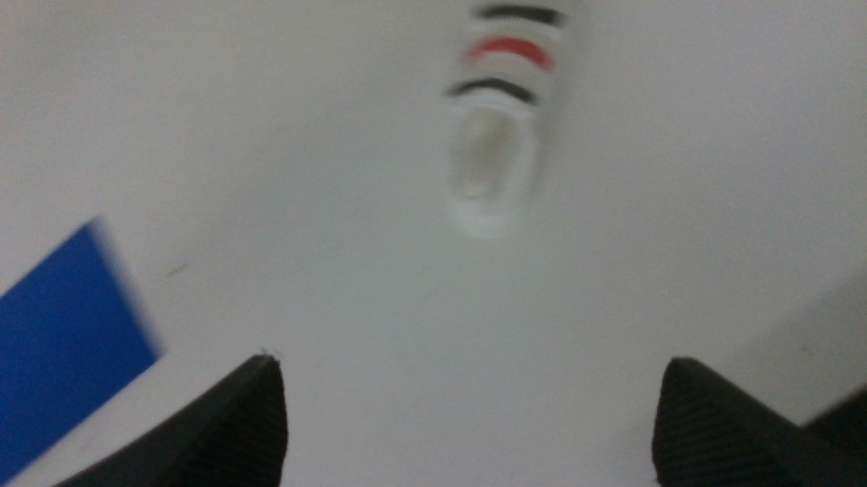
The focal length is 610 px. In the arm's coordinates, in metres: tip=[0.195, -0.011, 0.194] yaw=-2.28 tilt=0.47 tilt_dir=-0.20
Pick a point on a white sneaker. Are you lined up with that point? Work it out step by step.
White sneaker: pixel (495, 129)
Going straight down, the gripper lands at: (537, 334)
Offset right in the picture ≈ -0.015 m
Offset up in the picture ≈ 0.093 m
Picture right, in the arm's axes = (cos(yaw), sin(yaw)) = (cos(-2.28), sin(-2.28)) = (-0.651, -0.759)
Picture up, in the arm's axes = (-sin(yaw), cos(yaw)) = (0.759, -0.651)
Move = offset right * picture right + offset up * picture up = -0.015 * (-0.651, -0.759) + 0.093 * (0.759, -0.651) = (0.080, -0.049) m
Goal = tip + move = (0.195, -0.011) + (0.080, -0.049) = (0.275, -0.060) m
Length of the move = sqrt(0.080^2 + (-0.049)^2) = 0.094 m
Lined up (within 0.02 m)? 0.094 >= 0.02, so no
